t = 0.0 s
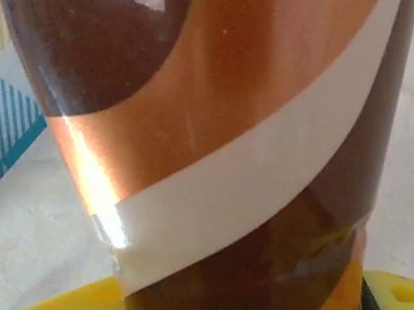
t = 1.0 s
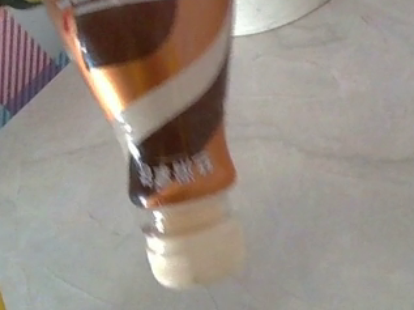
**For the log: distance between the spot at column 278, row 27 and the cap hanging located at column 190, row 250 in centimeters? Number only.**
36.7

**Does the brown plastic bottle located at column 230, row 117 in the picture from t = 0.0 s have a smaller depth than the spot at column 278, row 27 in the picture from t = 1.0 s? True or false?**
True

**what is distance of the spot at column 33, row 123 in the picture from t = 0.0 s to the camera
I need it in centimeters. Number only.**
66.7

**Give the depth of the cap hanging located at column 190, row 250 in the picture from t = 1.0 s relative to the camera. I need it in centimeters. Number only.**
16.7

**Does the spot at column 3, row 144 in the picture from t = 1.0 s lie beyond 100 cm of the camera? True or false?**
False

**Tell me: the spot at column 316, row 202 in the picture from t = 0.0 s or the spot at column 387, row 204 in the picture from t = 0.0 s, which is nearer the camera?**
spot at column 316, row 202 in the picture from t = 0.0 s

